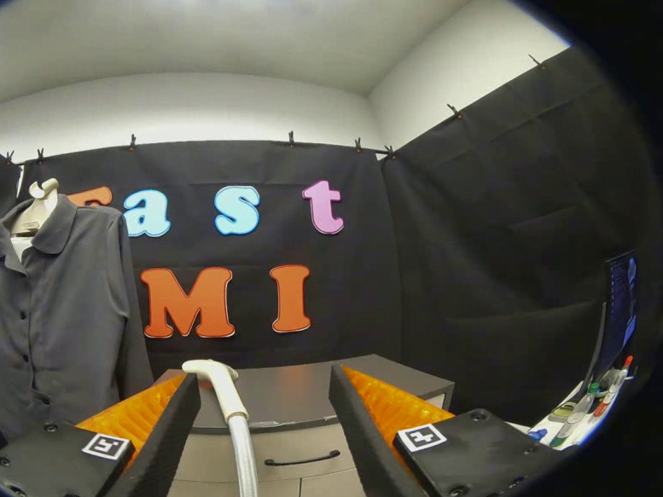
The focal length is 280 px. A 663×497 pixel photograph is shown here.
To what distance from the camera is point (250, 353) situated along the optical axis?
1.07 meters

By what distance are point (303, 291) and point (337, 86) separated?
2643 millimetres

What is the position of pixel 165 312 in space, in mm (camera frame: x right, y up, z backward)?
(-659, -300, -961)

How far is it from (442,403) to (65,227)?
0.75 meters

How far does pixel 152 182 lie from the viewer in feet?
3.49

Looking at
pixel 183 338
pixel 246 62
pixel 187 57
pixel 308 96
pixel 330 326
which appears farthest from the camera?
pixel 308 96

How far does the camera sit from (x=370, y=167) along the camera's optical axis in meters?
1.49

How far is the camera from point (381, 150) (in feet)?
5.15

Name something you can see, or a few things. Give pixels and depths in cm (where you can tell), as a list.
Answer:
- grey cabinet (306, 446): 31.1 cm
- dark grey buttoned shirt (49, 317): 28.3 cm
- monitor (619, 305)
- pale mannequin bust (37, 206): 34.0 cm

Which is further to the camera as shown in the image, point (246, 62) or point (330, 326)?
point (246, 62)

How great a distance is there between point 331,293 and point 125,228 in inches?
37.57

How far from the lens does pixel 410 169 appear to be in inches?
53.67

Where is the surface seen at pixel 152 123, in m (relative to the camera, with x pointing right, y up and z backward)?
(-1.404, 1.258, -1.766)

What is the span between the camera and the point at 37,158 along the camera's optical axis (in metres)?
0.83

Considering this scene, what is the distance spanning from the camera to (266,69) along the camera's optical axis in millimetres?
2225

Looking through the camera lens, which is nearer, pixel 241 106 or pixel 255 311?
pixel 255 311

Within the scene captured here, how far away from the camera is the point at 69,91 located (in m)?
1.42

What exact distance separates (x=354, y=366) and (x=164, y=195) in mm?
1095
